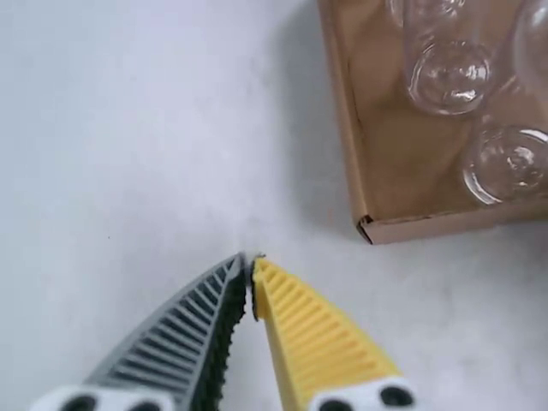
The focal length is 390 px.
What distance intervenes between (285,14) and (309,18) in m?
0.015

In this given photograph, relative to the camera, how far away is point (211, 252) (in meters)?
0.197

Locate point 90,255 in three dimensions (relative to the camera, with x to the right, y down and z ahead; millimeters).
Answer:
(-105, 27, 222)

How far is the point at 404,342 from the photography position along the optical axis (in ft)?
0.518

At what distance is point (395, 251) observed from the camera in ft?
0.553

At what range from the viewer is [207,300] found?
0.356ft

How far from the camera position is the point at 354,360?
0.288ft

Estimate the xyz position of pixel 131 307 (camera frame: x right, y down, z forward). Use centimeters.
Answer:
(-7.5, 5.3, 20.5)

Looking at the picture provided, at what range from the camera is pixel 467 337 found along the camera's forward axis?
15.1cm

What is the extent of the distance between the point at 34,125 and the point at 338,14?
8.32 inches

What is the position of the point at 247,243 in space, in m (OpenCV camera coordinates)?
(-0.013, 0.018, 0.192)

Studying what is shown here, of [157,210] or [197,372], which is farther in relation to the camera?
[157,210]

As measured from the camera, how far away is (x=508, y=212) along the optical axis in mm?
140

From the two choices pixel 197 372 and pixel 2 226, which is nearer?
pixel 197 372

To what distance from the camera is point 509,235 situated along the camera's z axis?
155 millimetres

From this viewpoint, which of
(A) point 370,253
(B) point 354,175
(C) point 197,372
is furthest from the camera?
(A) point 370,253

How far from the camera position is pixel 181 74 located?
0.233 metres

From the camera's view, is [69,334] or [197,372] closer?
[197,372]

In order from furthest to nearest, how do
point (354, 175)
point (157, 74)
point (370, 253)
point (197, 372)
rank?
point (157, 74) > point (370, 253) > point (354, 175) > point (197, 372)

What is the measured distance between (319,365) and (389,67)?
152 millimetres

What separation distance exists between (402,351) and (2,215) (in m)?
0.255

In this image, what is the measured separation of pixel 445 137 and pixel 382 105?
0.033 m

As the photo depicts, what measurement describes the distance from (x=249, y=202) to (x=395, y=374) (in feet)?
0.415
